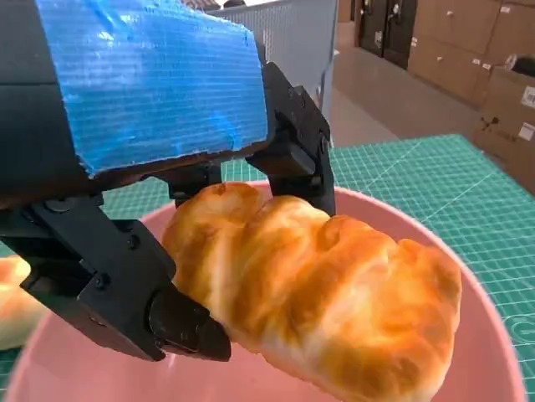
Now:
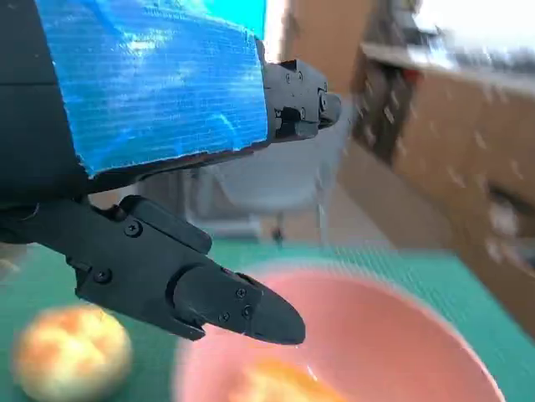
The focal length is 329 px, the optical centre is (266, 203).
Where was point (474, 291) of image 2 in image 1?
[480, 174]
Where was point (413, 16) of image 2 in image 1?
out of view
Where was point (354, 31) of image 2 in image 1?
out of view
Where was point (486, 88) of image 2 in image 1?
out of view
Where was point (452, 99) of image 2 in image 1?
out of view
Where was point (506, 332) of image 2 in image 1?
[518, 211]
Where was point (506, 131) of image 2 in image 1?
out of view
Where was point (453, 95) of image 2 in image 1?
out of view
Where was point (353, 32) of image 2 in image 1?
out of view
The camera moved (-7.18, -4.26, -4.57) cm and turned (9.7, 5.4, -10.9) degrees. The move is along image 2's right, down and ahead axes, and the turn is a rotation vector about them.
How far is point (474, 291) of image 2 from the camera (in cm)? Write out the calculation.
In image 1: (480, 174)
Lens distortion: small
With the camera's turn undone = (480, 174) rotated by (-9.7, -5.4, 10.9) degrees = (437, 266)
Shift in x = 437 - 474 = -37 px
Pixels from centre = 437 - 266 = 171 px
Depth = (focal length * move right - pixels from centre * move ahead) / shift = (329 * (-7.18) - 171 * (-4.57)) / (-37) = (-2362.22 - (-781.47)) / (-37) = -1580.75 / (-37) = 42.7 cm
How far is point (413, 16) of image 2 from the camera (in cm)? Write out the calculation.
In image 1: out of view, so can't triangulate
Depth by eye ≈ 234.8 cm
